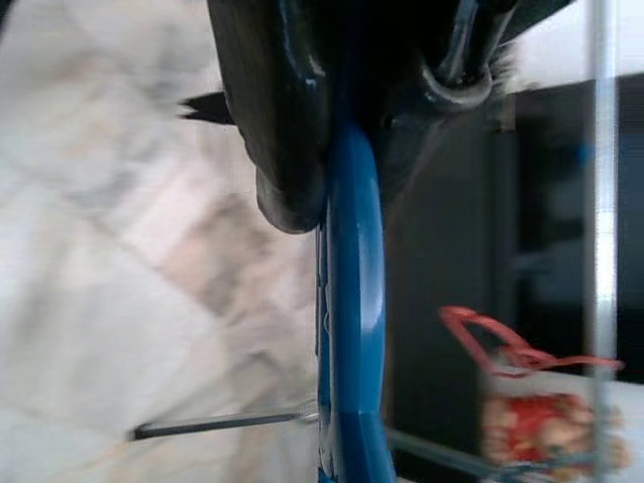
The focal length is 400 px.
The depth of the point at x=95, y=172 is 78.2 centimeters.
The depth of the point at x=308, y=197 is 7.2 centimeters.
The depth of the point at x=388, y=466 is 5.7 centimeters.
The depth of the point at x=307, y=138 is 6.2 centimeters.
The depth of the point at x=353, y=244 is 6.1 centimeters.
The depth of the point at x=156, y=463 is 85.9 centimeters.
